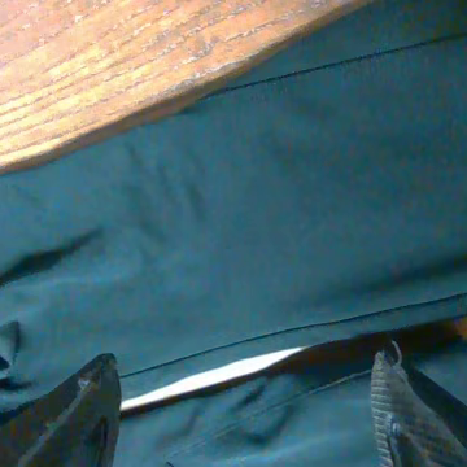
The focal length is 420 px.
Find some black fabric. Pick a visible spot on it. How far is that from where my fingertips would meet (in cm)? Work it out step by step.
Where the fingertips would meet: at (241, 386), depth: about 9.5 cm
Black fabric: at (389, 190), depth: about 18.2 cm
Ahead = object depth - fingertip depth = 18.2 - 9.5 = 8.7 cm
Right of the fingertips: about 6.4 cm
Down from the fingertips: about -5.3 cm
Total distance = sqrt(ahead^2 + right^2 + down^2) = sqrt(8.7^2 + 6.4^2 + (-5.3)^2) = 12.0 cm
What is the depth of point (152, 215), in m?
0.218
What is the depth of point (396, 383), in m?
0.080
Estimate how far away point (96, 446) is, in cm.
8.3
